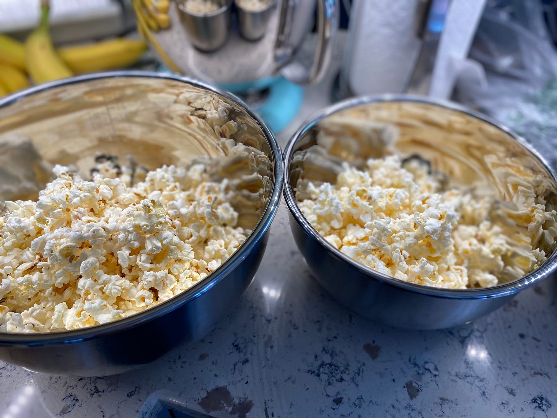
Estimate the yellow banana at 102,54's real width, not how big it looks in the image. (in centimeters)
4.3cm.
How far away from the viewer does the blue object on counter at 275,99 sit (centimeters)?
73.8cm.
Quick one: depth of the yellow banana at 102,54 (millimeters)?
810mm.
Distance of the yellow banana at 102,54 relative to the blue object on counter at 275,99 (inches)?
11.2in.
